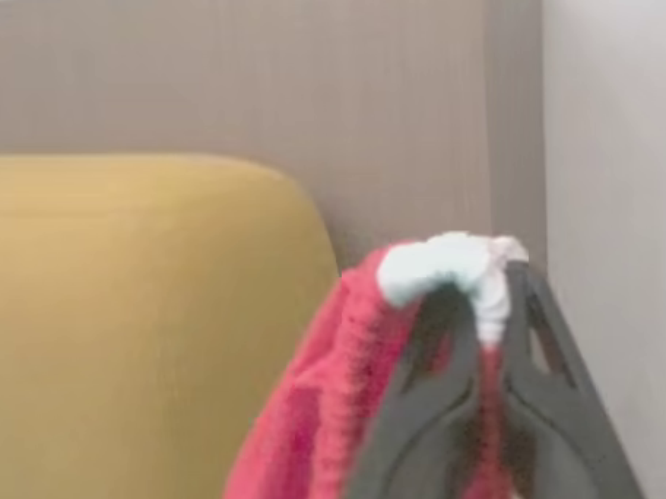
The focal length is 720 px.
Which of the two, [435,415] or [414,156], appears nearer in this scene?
[435,415]

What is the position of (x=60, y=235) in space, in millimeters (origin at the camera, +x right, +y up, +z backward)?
(-232, 13, -680)

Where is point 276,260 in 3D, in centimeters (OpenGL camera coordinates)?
(-5.4, -1.1, -76.8)

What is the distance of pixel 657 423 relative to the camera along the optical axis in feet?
3.107

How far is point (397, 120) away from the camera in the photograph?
0.816m

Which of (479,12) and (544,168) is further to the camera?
(544,168)

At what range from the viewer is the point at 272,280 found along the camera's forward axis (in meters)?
0.763

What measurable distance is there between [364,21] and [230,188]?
247mm

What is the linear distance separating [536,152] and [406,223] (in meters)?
0.217

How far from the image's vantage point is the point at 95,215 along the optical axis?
0.673 m

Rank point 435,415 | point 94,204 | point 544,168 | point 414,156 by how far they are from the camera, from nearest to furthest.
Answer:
point 435,415 < point 94,204 < point 414,156 < point 544,168

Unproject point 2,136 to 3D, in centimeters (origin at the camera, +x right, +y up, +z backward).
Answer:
(-46.6, 16.4, -113.0)

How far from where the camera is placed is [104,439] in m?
0.684

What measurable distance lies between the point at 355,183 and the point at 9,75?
1.804ft

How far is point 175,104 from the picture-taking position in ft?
3.151

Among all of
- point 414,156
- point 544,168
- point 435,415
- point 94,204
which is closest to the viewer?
point 435,415

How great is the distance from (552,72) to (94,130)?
623mm

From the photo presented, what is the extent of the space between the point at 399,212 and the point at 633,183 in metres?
0.320

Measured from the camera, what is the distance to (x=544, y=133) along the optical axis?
92.7 centimetres

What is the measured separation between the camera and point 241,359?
2.383 ft

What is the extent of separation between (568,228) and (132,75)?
0.611 metres

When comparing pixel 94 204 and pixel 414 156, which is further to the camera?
pixel 414 156

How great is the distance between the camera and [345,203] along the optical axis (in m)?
0.874
